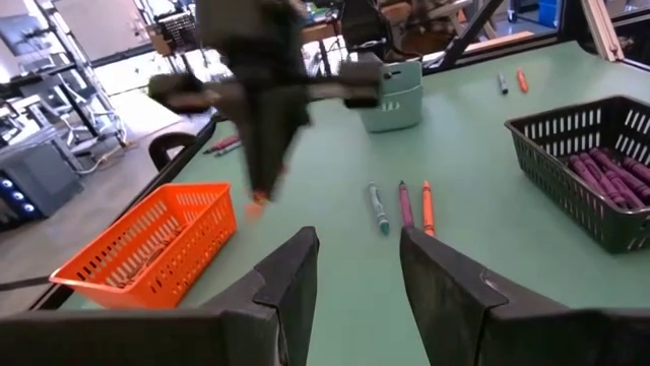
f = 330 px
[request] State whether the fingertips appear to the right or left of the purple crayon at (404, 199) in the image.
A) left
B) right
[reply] A) left
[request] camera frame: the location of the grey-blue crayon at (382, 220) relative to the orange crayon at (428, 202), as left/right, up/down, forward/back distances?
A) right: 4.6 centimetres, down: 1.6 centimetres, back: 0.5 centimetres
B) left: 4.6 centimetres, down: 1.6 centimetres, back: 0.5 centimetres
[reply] B) left: 4.6 centimetres, down: 1.6 centimetres, back: 0.5 centimetres
